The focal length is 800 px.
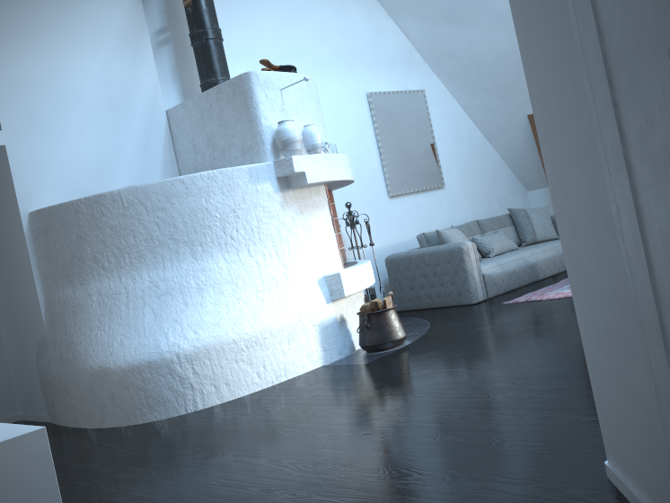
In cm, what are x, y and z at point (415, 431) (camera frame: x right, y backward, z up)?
(37, -364, -82)

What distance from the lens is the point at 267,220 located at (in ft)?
19.6

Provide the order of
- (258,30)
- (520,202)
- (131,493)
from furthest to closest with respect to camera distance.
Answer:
(520,202)
(258,30)
(131,493)

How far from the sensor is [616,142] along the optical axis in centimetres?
172

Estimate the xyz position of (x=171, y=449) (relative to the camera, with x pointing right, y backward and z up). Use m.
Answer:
(-0.89, -4.39, -1.07)

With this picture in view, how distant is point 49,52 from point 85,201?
139cm

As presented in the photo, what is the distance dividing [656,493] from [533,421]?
1299 mm

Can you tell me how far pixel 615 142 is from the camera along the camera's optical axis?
1731 mm

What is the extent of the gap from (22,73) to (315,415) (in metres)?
3.64

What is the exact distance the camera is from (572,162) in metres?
2.19

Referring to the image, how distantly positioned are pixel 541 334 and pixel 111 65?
4079 mm

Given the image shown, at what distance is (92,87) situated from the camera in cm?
650

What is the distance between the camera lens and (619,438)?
235cm

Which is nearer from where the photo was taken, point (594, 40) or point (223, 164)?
point (594, 40)

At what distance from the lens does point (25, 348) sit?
6375mm

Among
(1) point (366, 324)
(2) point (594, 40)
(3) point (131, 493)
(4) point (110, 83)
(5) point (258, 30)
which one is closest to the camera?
(2) point (594, 40)

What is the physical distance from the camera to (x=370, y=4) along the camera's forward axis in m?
9.09

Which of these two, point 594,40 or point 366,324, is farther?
point 366,324

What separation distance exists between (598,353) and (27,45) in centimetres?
531

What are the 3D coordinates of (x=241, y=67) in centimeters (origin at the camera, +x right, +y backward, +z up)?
(-91, -775, 179)

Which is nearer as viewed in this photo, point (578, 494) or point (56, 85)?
point (578, 494)

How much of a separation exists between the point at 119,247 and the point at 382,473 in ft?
10.6

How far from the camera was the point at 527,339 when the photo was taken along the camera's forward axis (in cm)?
527
